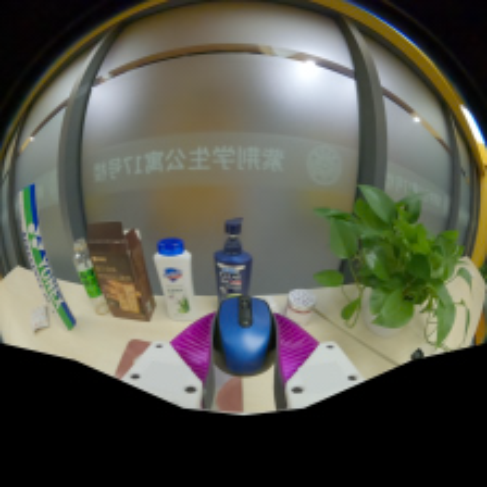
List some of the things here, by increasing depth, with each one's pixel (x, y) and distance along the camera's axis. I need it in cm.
1. brown cardboard box: [116, 255]; 32.1 cm
2. clear green plastic bottle: [83, 266]; 32.9 cm
3. white bottle with blue cap: [172, 264]; 35.5 cm
4. dark blue pump bottle: [233, 266]; 37.2 cm
5. white cotton swab container: [298, 307]; 39.3 cm

